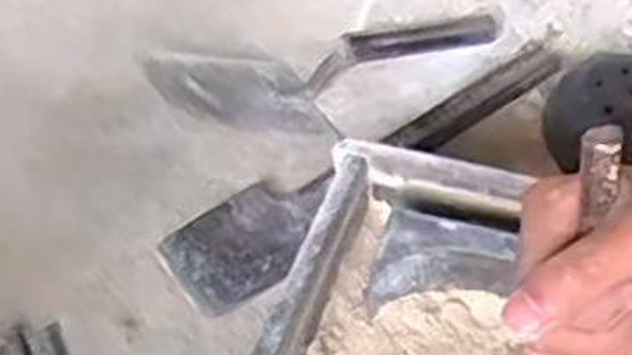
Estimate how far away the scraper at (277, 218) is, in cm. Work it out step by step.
Edge pixels: (181, 285), (558, 52)
Real size ~ 33.6 cm
Size in the image = sqrt((558 - 181)**2 + (285 - 52)**2) = 443 px
Focal length ~ 1030 px
Depth = focal length * real size / size in the image = 1030 * 33.6 / 443 = 78.1 cm
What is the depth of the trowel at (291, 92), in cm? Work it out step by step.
Edge pixels: (142, 72), (502, 26)
Real size ~ 28.5 cm
Size in the image = sqrt((502 - 142)**2 + (72 - 26)**2) = 363 px
Depth = focal length * real size / size in the image = 1030 * 28.5 / 363 = 80.9 cm
